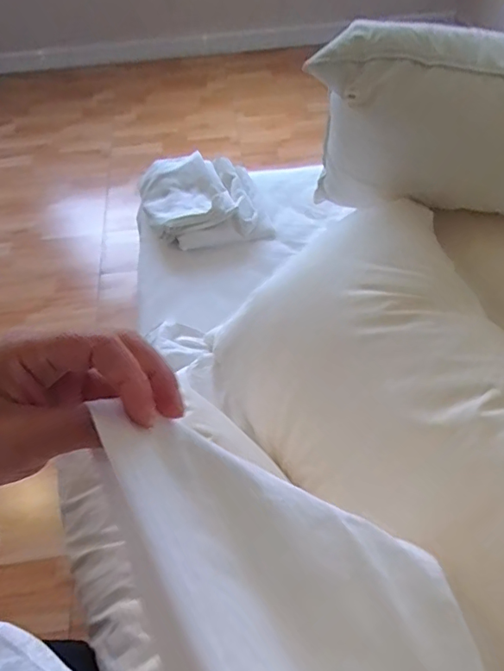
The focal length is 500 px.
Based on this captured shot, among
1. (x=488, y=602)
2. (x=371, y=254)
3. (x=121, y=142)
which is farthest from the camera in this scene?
(x=121, y=142)

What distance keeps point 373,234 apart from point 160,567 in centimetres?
58.6

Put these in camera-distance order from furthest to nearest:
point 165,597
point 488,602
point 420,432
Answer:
1. point 420,432
2. point 488,602
3. point 165,597

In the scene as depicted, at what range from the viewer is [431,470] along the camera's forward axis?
1.688 feet

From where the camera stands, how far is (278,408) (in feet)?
2.279

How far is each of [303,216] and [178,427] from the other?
1018 millimetres

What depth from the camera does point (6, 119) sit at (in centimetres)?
200.4

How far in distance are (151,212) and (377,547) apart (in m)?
0.952

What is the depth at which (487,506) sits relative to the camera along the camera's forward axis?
46.8 centimetres

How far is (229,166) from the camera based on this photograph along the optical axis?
123.3 centimetres

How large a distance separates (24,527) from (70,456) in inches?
31.87

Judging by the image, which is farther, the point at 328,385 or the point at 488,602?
the point at 328,385

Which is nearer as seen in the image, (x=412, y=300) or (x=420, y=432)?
(x=420, y=432)

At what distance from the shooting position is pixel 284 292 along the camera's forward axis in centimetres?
73.1

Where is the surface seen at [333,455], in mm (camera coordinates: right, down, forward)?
(100, 147, 607)

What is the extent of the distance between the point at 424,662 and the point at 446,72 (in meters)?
0.681

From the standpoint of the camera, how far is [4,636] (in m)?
0.379

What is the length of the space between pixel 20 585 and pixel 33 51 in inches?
84.49

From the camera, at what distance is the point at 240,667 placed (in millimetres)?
201

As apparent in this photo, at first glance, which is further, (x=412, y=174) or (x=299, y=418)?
(x=412, y=174)

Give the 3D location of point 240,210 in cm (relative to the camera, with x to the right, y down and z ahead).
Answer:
(-2.6, -28.3, 113.0)

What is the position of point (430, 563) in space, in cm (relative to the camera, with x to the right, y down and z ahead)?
(15.9, 20.4, 44.3)

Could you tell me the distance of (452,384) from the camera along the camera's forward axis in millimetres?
547
